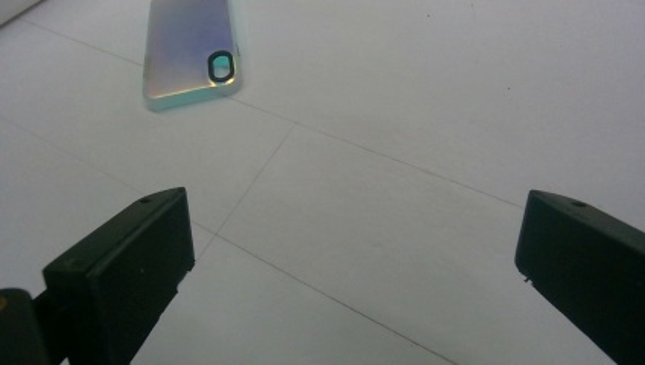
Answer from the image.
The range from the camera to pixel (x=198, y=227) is 19.8 centimeters.
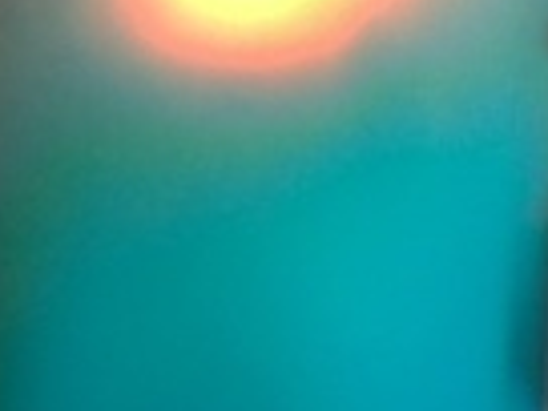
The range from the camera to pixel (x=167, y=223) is 7.6 centimeters.
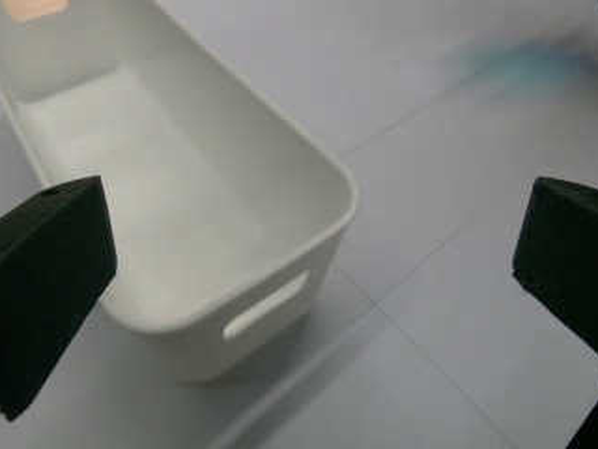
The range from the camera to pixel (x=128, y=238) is 24.0 centimeters.
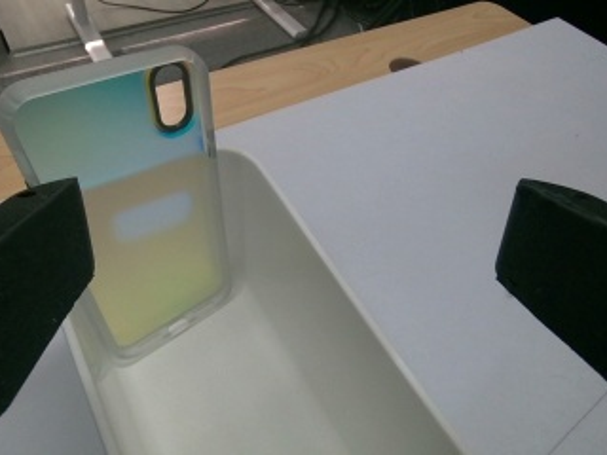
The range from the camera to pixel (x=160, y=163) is 17.2 centimeters.
